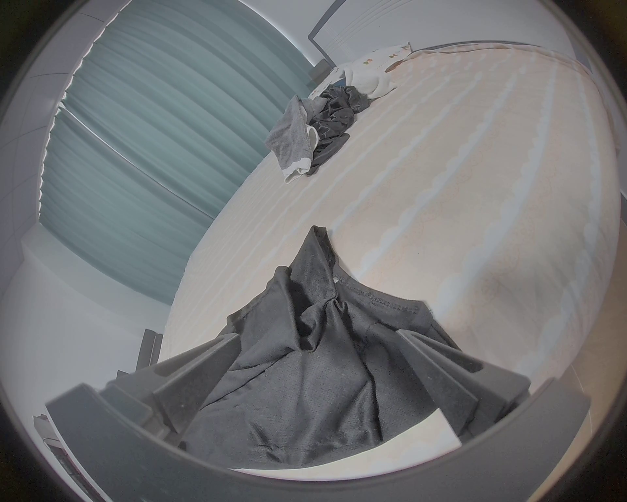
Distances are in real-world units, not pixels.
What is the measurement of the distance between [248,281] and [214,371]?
0.258 m

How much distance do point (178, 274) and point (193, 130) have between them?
64.36 inches

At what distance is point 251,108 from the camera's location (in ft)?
3.687

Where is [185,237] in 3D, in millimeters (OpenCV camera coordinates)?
(-1376, -150, 1559)

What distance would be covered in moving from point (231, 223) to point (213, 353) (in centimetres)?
70.9

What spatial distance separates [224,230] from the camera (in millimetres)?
705

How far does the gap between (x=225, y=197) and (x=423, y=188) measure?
171.9 centimetres

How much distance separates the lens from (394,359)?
0.311ft

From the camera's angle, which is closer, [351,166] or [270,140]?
[351,166]

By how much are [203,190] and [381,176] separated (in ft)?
5.565

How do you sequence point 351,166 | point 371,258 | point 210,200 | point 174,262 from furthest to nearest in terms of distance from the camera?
1. point 174,262
2. point 210,200
3. point 351,166
4. point 371,258

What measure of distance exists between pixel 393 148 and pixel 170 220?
6.484 ft

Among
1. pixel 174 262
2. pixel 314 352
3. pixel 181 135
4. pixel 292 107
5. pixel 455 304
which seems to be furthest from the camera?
pixel 174 262

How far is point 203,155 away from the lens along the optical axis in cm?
120.8

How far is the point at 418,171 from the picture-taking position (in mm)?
167

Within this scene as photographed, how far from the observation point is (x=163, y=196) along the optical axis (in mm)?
1251

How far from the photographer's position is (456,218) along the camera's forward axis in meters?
0.117

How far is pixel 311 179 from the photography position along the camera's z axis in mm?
342

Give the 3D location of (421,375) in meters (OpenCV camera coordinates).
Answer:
(0.053, 0.060, 0.062)

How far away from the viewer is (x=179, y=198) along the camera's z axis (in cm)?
132.3

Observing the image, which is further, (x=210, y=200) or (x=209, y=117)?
(x=210, y=200)

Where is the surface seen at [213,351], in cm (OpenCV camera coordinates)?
(-4.7, 4.7, 6.6)

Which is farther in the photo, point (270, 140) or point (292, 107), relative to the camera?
point (270, 140)
